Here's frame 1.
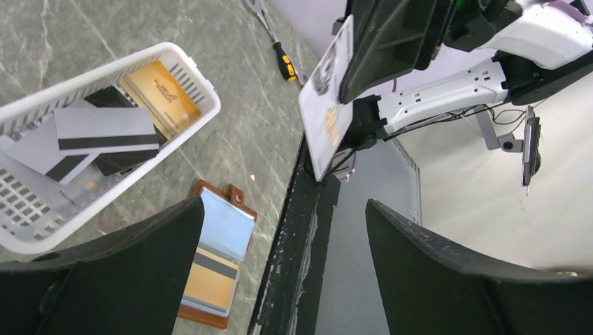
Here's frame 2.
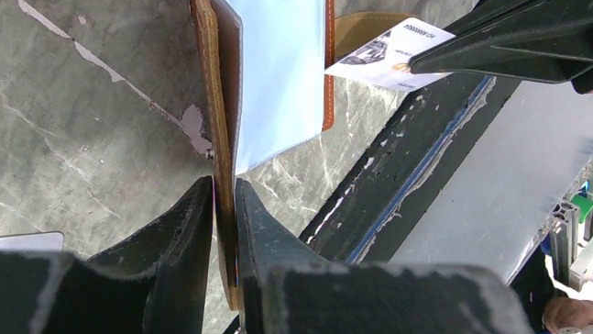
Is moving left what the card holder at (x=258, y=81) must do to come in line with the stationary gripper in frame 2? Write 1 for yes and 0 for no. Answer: 1
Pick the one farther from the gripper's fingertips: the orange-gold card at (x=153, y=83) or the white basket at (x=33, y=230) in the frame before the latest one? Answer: the orange-gold card
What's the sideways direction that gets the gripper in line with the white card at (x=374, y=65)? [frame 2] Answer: right
